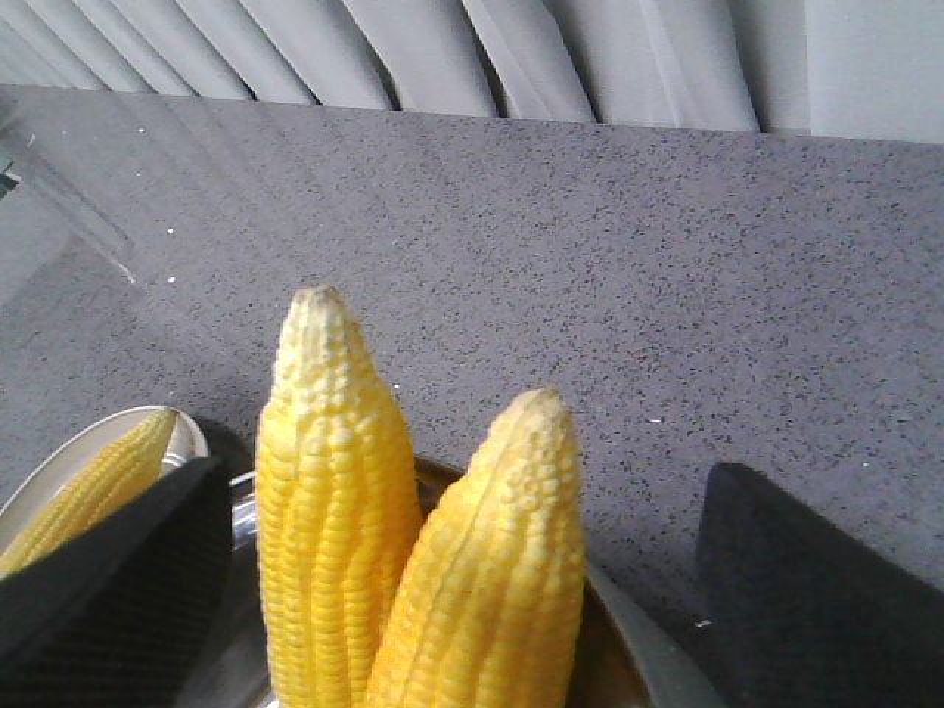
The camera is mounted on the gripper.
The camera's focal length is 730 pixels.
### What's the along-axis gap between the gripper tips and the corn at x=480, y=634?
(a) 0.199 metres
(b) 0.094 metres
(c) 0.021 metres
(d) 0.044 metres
c

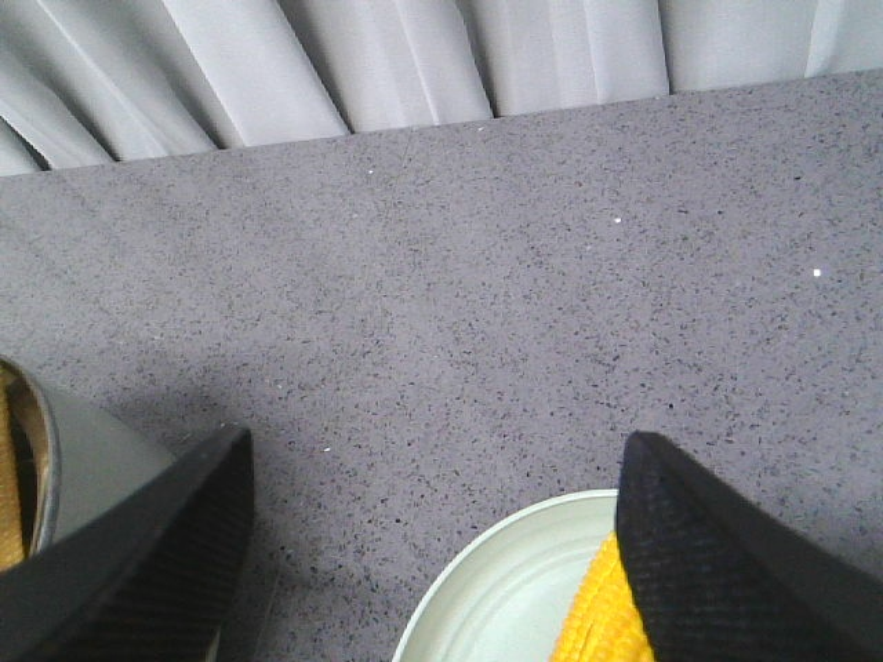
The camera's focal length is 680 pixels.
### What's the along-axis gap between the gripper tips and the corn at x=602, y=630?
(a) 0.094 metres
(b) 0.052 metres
a

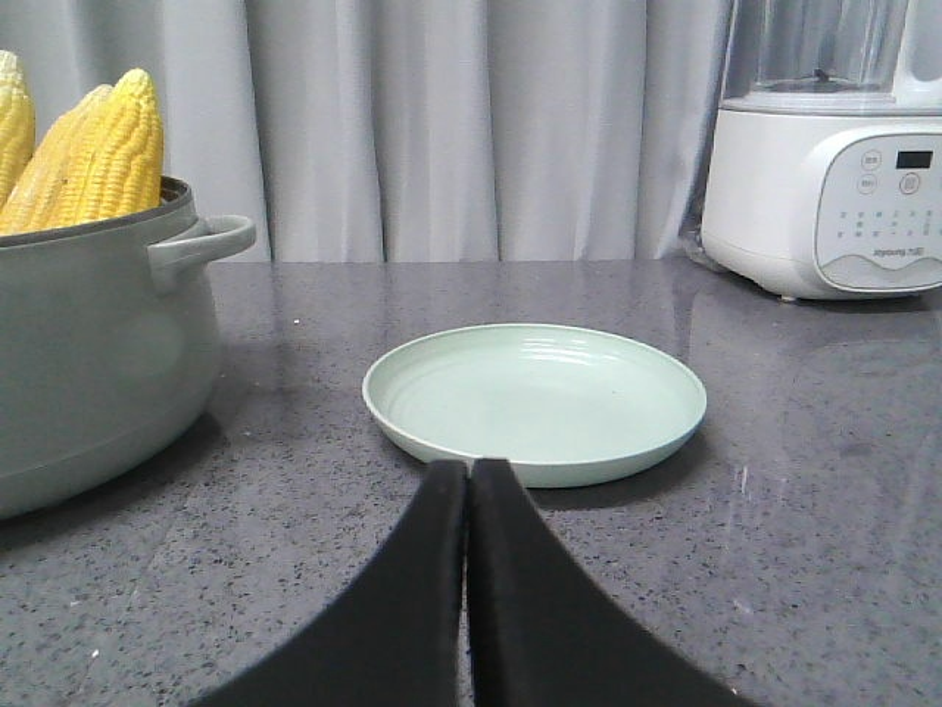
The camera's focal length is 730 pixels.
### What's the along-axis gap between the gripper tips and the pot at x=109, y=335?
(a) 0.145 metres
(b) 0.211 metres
b

